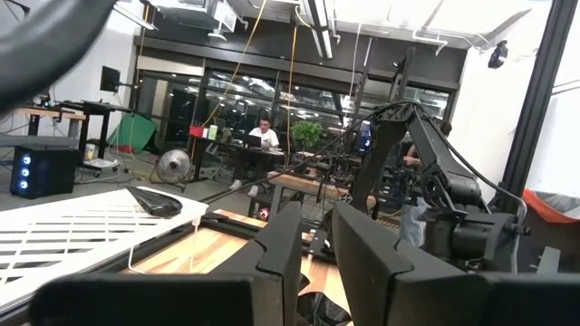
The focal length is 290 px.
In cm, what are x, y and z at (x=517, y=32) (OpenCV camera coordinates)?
(253.6, -150.1, 325.6)

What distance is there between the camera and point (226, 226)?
816mm

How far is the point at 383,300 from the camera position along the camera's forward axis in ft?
0.205

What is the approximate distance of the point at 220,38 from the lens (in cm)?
458.1

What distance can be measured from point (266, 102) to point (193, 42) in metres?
1.567

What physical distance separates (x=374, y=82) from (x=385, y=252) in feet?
14.537

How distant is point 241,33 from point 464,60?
320.8 cm

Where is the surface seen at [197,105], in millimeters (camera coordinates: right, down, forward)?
(-1521, -968, 4701)

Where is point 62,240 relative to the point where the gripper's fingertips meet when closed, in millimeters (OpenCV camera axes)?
(-255, 61, 200)

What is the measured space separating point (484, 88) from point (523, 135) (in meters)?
3.521

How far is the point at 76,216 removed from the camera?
1.214 feet

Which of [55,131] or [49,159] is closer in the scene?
[49,159]

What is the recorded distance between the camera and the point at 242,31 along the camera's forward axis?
4.518 meters

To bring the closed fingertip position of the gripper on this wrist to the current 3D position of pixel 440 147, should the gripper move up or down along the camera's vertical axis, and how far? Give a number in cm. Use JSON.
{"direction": "up", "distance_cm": 4.9}

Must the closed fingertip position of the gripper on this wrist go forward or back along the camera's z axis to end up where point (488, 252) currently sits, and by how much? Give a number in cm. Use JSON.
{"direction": "forward", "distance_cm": 25.2}

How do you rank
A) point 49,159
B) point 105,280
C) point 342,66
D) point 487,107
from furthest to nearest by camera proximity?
point 342,66 > point 487,107 > point 49,159 > point 105,280

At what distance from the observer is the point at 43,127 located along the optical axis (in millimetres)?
3528

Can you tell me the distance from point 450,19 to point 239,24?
9.609 feet

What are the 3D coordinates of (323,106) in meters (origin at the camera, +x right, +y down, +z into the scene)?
(0.471, -0.875, 4.324)

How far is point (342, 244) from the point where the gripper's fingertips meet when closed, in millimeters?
20

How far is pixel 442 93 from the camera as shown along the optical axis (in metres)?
3.989

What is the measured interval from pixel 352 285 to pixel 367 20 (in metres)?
4.387

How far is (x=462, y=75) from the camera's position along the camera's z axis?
3.815 metres

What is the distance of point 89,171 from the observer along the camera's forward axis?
3.836m

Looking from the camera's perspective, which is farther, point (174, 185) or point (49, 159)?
point (174, 185)

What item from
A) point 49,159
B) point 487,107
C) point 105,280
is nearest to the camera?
point 105,280
